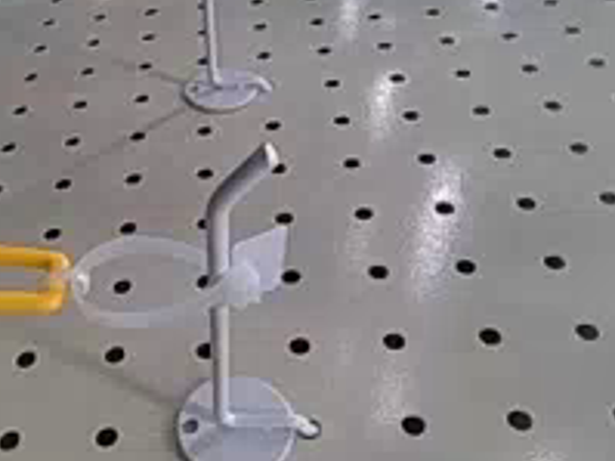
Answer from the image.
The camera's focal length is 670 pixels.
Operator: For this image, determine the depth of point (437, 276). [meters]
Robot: Approximately 0.231 m.
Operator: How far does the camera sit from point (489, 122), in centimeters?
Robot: It's roughly 29.3 cm from the lens.
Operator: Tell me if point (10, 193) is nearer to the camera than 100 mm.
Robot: no
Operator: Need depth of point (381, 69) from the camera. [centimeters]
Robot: Maybe 32.1 cm.
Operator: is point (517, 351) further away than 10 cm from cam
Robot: yes
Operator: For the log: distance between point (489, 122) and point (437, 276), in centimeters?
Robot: I get 9.1 cm.
